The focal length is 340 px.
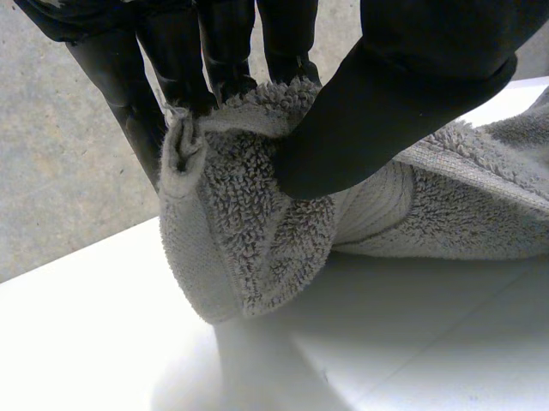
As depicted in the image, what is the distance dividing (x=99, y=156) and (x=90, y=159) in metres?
0.016

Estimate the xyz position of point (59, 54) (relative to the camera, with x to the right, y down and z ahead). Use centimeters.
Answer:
(-33.9, -24.3, 52.5)

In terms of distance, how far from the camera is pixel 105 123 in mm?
569

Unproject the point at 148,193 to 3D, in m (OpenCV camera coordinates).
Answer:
(-0.233, -0.028, 0.620)

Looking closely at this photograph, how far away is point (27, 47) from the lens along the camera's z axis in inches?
19.94

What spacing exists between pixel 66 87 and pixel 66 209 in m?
0.200

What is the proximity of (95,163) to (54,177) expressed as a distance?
6.6cm

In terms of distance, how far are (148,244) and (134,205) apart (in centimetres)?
12.4

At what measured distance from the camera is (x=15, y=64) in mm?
504

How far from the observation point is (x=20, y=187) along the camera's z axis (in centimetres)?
53.5

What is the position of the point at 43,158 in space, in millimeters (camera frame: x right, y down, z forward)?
(-376, -81, 541)

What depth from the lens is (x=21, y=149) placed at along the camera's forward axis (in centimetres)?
52.6

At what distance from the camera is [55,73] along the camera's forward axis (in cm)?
52.6

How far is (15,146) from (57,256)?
18.9cm

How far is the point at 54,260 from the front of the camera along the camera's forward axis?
57.0 centimetres

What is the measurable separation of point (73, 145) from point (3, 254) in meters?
0.210

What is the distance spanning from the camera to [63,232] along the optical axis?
22.54 inches

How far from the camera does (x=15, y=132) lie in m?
0.519
